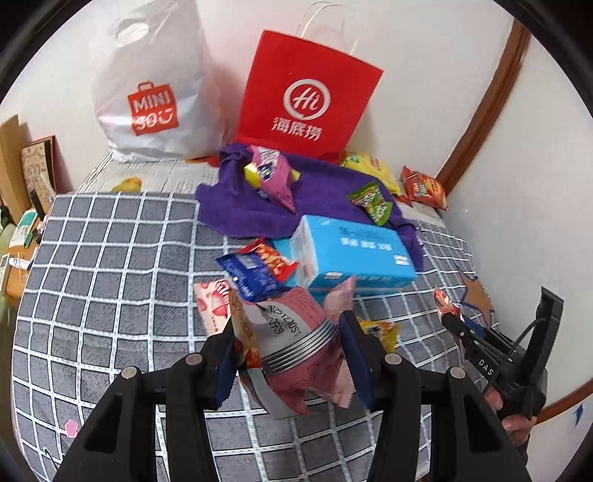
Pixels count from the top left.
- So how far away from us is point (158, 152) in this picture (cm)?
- around 33.5 cm
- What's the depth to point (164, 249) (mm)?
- around 243 mm
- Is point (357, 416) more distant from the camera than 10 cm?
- yes
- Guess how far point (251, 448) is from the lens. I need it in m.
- around 0.147 m
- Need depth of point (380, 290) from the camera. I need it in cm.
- around 29.1 cm
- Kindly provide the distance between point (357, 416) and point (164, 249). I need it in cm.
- around 28.9 cm
